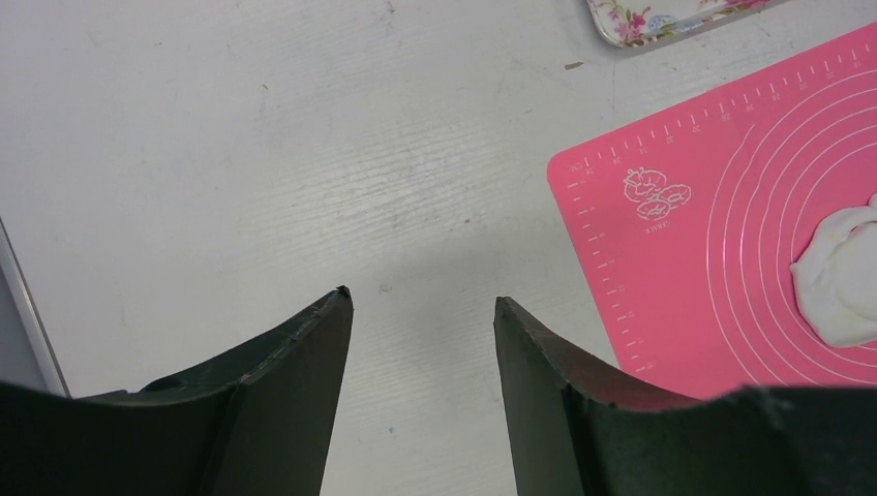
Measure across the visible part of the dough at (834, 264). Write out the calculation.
Real size: about 9.0 cm
Edges: (834, 213), (834, 345)
Apparent size = 345 - 213 = 132 px
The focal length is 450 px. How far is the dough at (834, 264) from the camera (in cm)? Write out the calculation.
Depth = focal length * real size / apparent size = 450 * 9.0 / 132 = 30.7 cm
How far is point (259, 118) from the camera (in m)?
0.291
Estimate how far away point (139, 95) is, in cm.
28.9
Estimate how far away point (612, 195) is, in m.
0.298
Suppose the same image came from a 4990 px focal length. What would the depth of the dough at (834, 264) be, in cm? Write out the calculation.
Depth = focal length * real size / apparent size = 4990 * 9.0 / 132 = 340.2 cm
